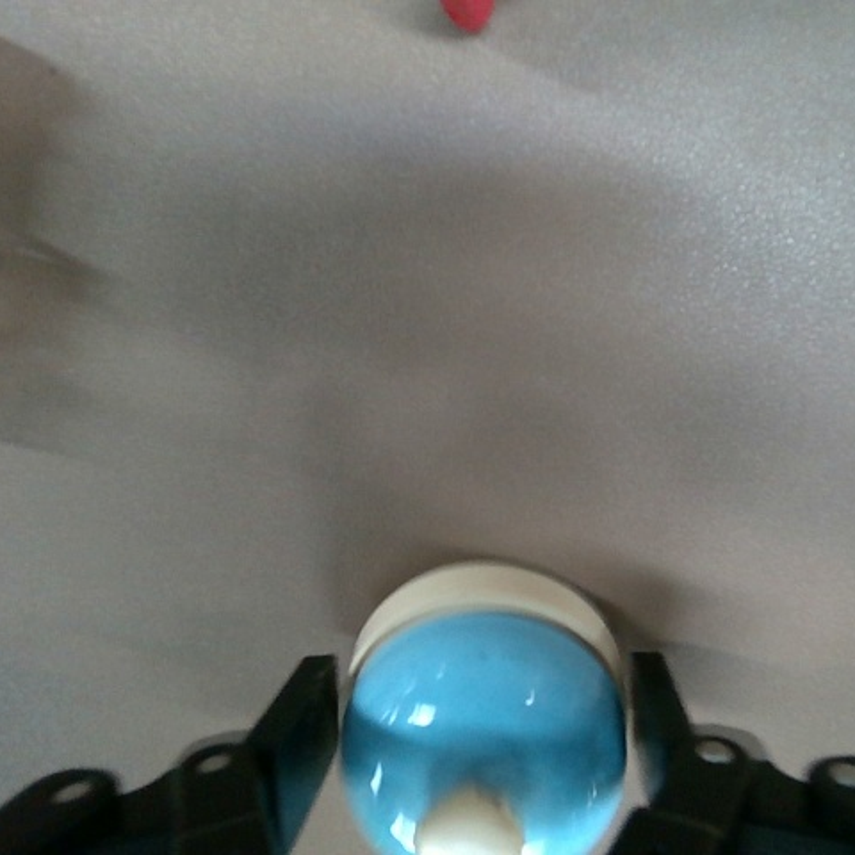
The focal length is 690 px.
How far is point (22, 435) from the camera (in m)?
0.145
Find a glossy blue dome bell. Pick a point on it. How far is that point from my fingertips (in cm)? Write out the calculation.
Where the fingertips would meet: at (482, 681), depth: about 16.4 cm
Glossy blue dome bell: at (485, 727), depth: about 12.1 cm
Ahead = object depth - fingertip depth = 12.1 - 16.4 = -4.3 cm
Right of the fingertips: about 0.3 cm
Down from the fingertips: about -0.7 cm
Distance = sqrt(ahead^2 + right^2 + down^2) = sqrt((-4.3)^2 + 0.3^2 + (-0.7)^2) = 4.4 cm
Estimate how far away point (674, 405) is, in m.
0.137
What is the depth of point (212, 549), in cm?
15.1
